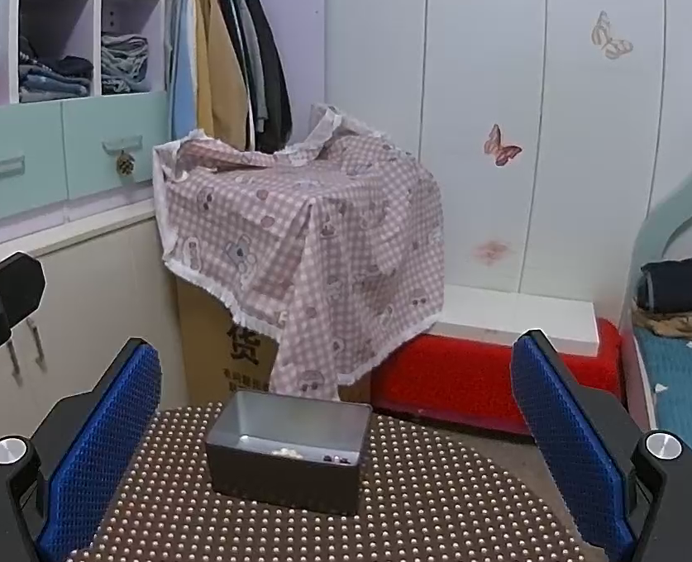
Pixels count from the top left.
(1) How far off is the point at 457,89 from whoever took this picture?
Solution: 1.57 m, roughly.
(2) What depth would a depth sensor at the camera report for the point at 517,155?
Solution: 1.57 m or so.
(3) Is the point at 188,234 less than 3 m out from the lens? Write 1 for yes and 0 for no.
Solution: 1
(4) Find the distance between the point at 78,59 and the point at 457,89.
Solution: Estimated: 1.16 m.
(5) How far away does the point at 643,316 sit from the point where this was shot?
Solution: Depth: 1.35 m.
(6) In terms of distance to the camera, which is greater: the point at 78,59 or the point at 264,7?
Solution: I'd go with the point at 264,7.
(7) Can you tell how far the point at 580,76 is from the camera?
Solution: The camera is 1.40 m from the point at 580,76.
